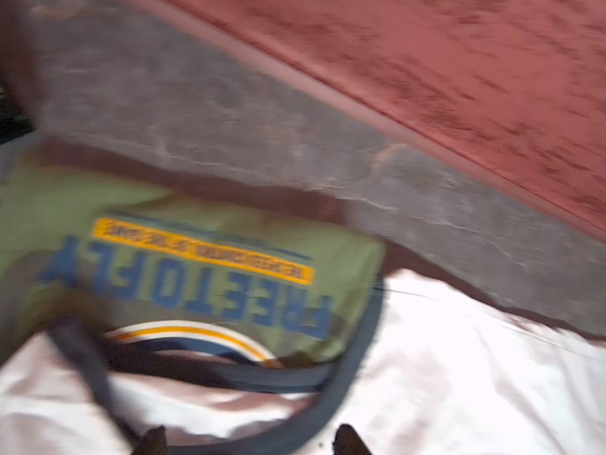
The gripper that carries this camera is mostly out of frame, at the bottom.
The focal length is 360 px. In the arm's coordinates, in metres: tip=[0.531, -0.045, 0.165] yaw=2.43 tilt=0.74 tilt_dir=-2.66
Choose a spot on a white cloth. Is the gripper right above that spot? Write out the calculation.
White cloth: at (523, 427)
Spot straight below the gripper: (179, 382)
Error right in the picture ≈ 0.315 m
Error up in the picture ≈ -0.057 m
Picture right, in the arm's axes = (cos(yaw), sin(yaw)) = (cos(2.43), sin(2.43)) = (-0.757, 0.653)
Picture up, in the arm's axes = (-sin(yaw), cos(yaw)) = (-0.653, -0.757)
Move = error right × picture right + error up × picture up = 0.315 × (-0.757, 0.653) + (-0.057) × (-0.653, -0.757) = (-0.201, 0.249) m
New position = tip + move = (0.531, -0.045) + (-0.201, 0.249) = (0.330, 0.204) m
Length of the move = √((-0.201)² + 0.249²) = 0.320 m
Lined up (within 0.02 m)? 0.320 ≥ 0.02, so no
